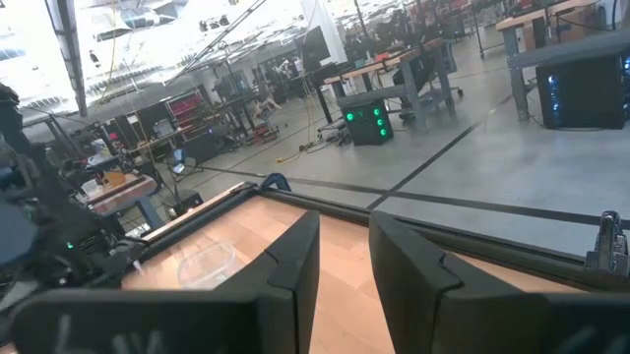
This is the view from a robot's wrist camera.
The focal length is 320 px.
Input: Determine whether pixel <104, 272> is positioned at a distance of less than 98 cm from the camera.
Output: Yes
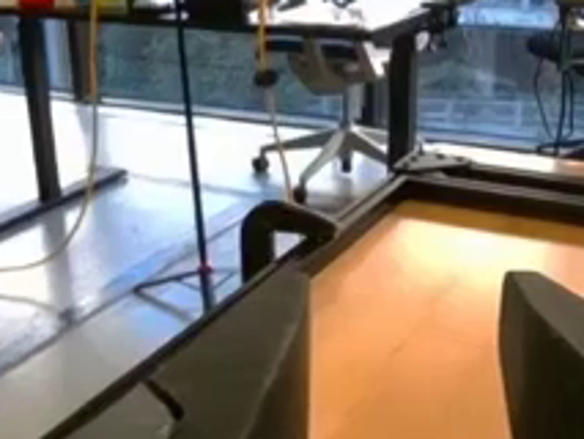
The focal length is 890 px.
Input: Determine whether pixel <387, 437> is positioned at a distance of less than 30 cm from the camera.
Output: No
